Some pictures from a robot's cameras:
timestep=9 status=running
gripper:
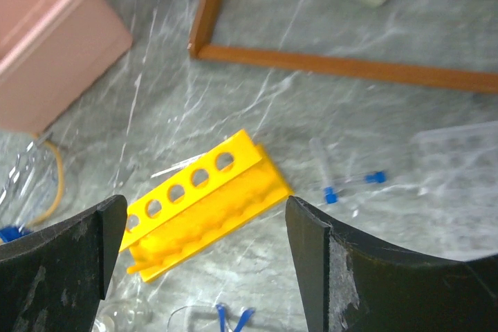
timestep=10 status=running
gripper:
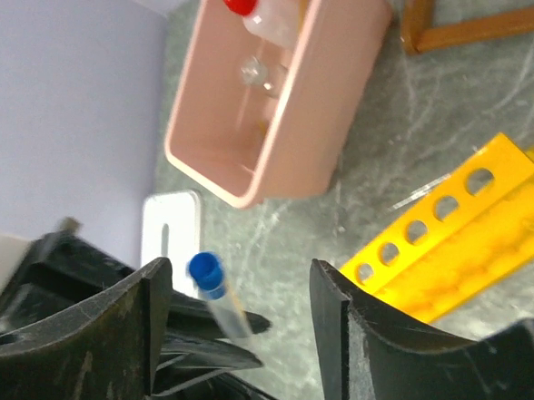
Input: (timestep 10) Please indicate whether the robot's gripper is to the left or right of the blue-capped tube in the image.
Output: right
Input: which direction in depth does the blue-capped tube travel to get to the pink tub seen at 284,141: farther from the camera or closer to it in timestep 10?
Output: farther
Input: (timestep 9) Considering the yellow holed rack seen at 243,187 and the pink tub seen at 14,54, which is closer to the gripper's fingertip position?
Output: the yellow holed rack
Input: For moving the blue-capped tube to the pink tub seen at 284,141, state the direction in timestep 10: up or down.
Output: up
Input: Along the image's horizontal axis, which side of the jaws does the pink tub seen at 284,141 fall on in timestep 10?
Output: right
